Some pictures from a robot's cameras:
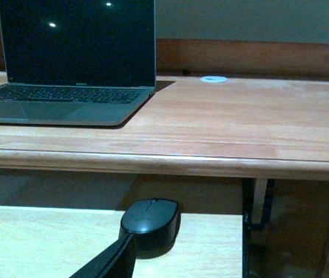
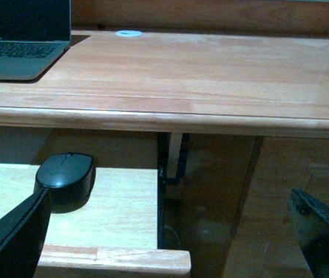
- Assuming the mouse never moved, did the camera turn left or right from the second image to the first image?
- Left
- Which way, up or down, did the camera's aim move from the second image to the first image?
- Up
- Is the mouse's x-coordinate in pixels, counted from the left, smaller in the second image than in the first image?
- Yes
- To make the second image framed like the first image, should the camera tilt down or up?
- Up
